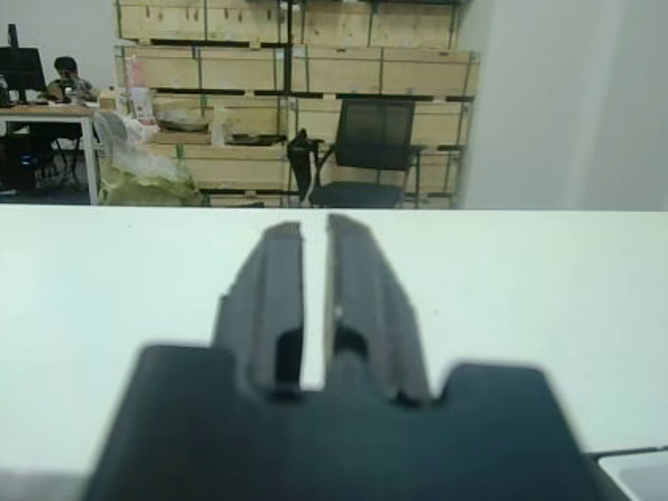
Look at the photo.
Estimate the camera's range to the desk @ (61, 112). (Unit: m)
roughly 2.59m

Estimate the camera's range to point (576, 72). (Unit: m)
roughly 2.34m

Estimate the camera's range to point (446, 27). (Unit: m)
roughly 2.58m

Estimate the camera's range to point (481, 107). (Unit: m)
roughly 2.40m

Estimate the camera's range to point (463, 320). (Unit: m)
roughly 0.37m

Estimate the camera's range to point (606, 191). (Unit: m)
roughly 2.50m

